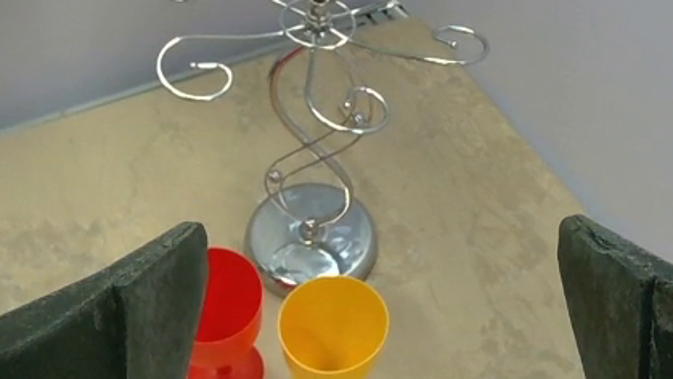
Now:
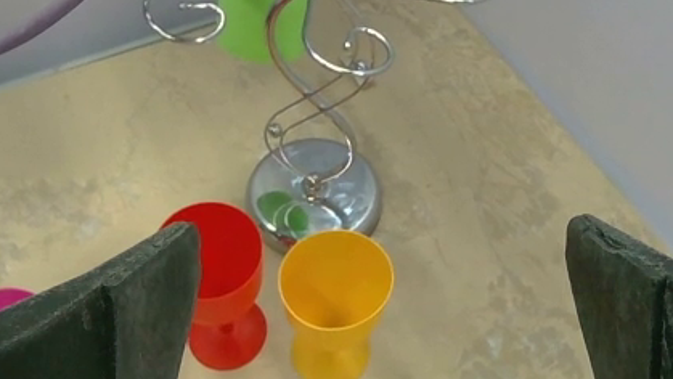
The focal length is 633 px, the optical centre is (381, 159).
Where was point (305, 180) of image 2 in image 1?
[303, 224]
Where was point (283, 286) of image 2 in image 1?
[282, 329]
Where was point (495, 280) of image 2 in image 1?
[487, 323]
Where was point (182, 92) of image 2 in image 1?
[184, 136]
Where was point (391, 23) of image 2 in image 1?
[387, 71]
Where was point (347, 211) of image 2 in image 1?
[344, 254]
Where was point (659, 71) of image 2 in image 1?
[643, 122]
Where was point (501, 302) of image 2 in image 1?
[493, 345]
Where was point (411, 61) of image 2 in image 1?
[406, 108]
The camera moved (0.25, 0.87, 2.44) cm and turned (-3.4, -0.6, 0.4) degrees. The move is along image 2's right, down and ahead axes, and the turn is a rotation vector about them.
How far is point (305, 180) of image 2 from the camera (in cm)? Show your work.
Match in image 1: (303, 224)
Lens distortion: small
Corrected for the turn = (303, 224) rotated by (3.4, 0.6, -0.4) degrees = (310, 187)
Disparity in y = 187 - 180 = 7 px, too small to triangulate
Estimated depth ≈ 67.3 cm
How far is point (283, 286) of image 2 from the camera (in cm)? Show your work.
Match in image 1: (282, 329)
Lens distortion: small
Corrected for the turn = (282, 329) rotated by (3.4, 0.6, -0.4) degrees = (291, 290)
Disparity in x = 291 - 283 = 8 px, too small to triangulate
Estimated depth ≈ 47.2 cm
